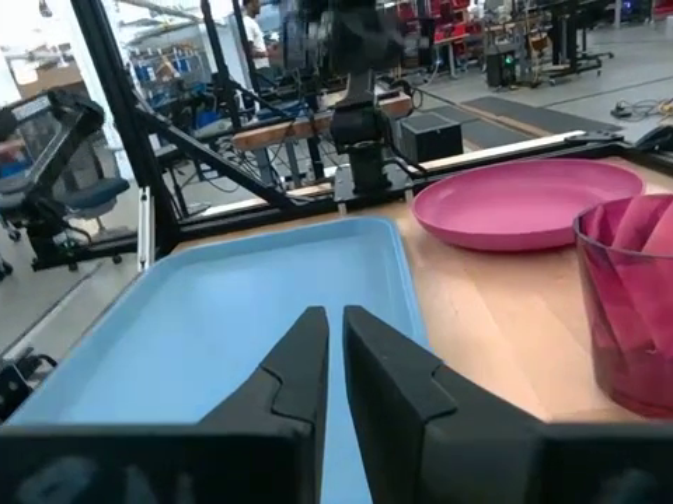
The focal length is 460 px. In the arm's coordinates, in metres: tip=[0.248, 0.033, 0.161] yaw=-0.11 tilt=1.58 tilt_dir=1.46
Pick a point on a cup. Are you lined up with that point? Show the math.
Cup: pixel (656, 240)
Spot straight below the gripper: below the picture
Offset right in the picture ≈ 0.199 m
Offset up in the picture ≈ 0.167 m
Picture right, in the arm's axes = (cos(yaw), sin(yaw)) = (cos(-0.11), sin(-0.11)) = (0.994, -0.110)
Picture up, in the arm's axes = (-sin(yaw), cos(yaw)) = (0.110, 0.994)
Move = offset right × picture right + offset up × picture up = 0.199 × (0.994, -0.110) + 0.167 × (0.110, 0.994) = (0.216, 0.144) m
Goal = tip + move = (0.248, 0.033) + (0.216, 0.144) = (0.464, 0.177) m
Length of the move = √(0.216² + 0.144²) = 0.260 m
Lined up (within 0.02 m)? 0.260 ≥ 0.02, so no
